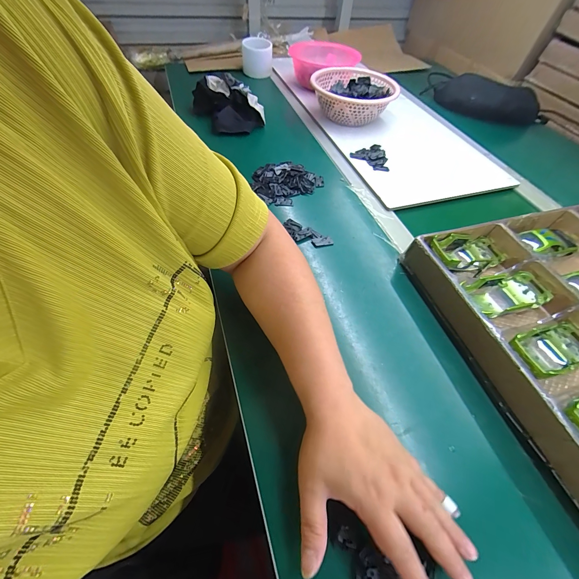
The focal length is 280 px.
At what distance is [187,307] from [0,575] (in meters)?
0.181

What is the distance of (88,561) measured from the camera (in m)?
0.186

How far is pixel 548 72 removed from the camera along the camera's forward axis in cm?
75.3

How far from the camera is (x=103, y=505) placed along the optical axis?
18.2cm

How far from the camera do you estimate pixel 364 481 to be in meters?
0.240

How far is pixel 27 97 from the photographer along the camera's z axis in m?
0.145

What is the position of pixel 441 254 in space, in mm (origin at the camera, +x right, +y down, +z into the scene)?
(212, -48, 393)

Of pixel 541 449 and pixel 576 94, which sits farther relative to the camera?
pixel 576 94

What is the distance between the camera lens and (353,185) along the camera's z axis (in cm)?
56.3

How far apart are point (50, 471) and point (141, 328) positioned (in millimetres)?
98

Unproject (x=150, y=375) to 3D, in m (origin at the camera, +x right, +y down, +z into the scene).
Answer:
(-0.111, 0.068, 0.223)

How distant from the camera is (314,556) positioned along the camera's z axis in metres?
0.226

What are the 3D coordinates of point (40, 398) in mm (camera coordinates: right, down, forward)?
(-151, 66, 171)

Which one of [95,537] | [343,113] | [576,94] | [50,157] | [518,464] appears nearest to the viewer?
[50,157]

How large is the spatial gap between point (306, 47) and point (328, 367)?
3.139ft

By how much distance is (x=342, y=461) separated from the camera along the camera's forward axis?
246 mm

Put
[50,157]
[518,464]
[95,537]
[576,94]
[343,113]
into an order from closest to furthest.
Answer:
[50,157]
[95,537]
[518,464]
[343,113]
[576,94]

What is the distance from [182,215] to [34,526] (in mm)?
213

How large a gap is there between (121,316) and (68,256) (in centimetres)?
5.5

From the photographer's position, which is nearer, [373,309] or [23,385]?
[23,385]

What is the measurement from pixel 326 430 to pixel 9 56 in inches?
12.56

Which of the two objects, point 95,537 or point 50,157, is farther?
point 95,537

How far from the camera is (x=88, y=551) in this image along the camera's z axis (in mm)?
185
